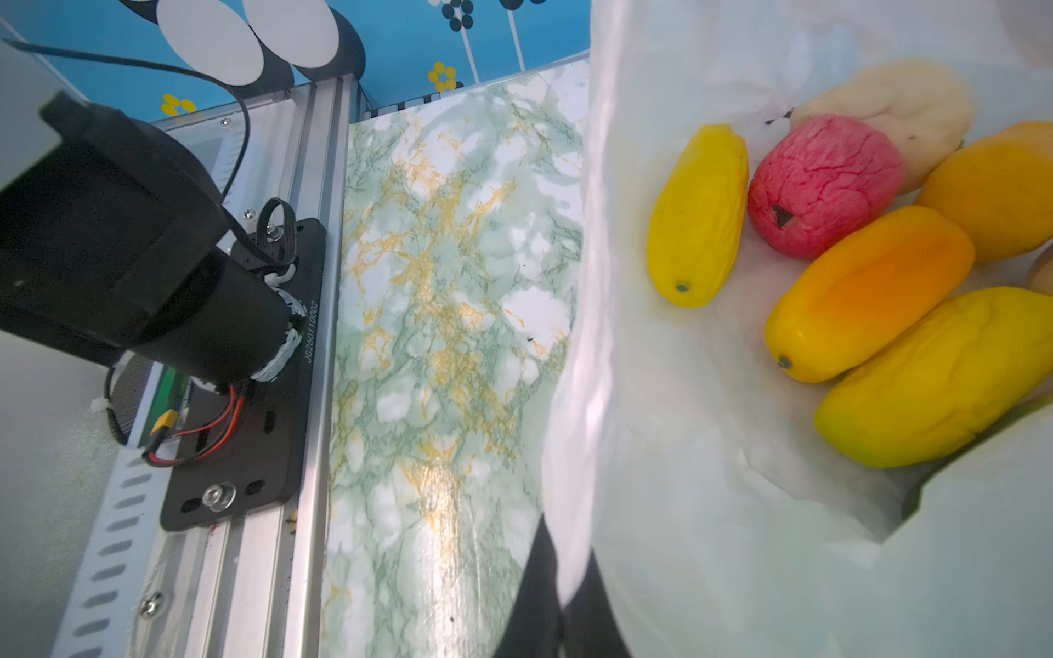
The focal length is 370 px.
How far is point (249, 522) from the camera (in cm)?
20.0
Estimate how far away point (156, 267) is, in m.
0.154
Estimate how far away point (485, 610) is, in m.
0.170
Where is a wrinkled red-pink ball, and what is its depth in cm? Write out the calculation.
Position in the image: (826, 182)
Opposite edges: (789, 133), (853, 231)
Size in the image = √((853 - 789)² + (231 - 133)²) = 117 px
Physical size ≈ 5.6 cm
Distance = focal length · physical size / size in the image = 370 · 5.6 / 117 = 17.7 cm
